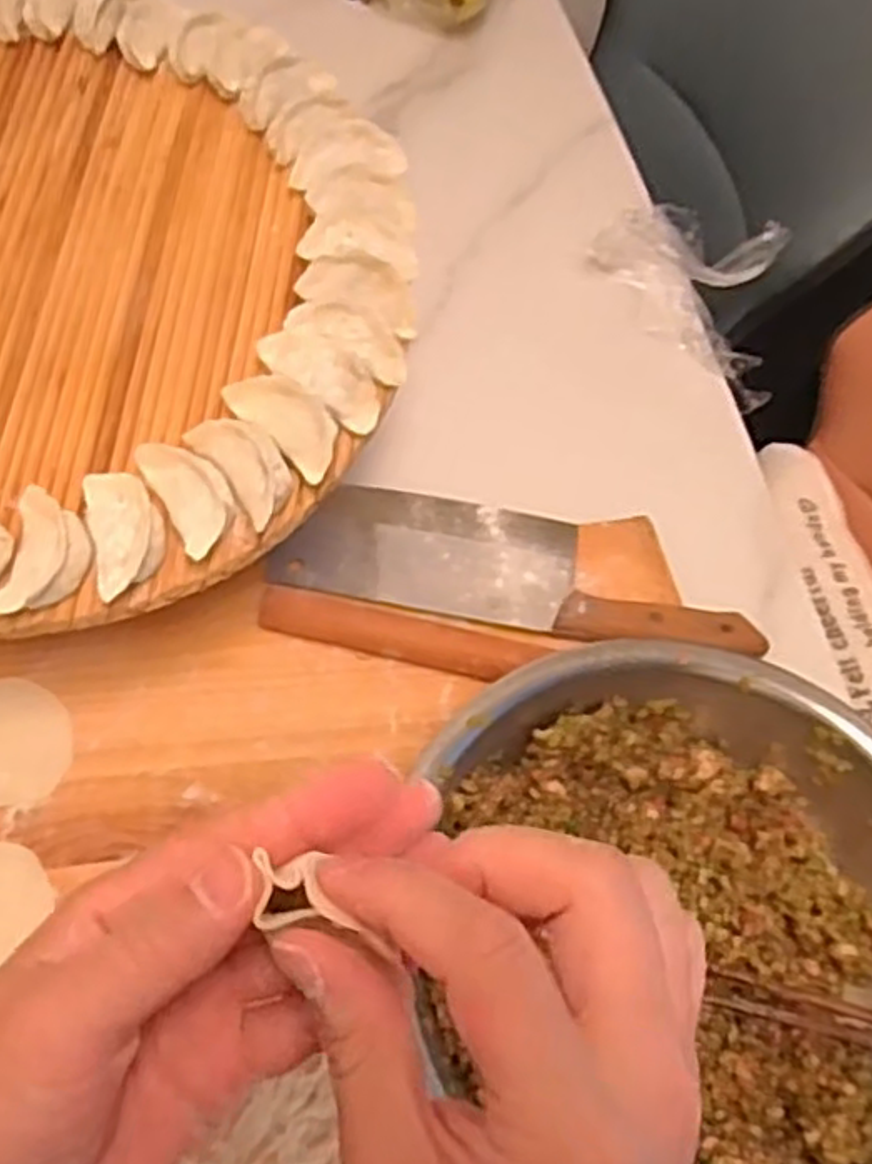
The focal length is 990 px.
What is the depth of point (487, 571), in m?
0.61
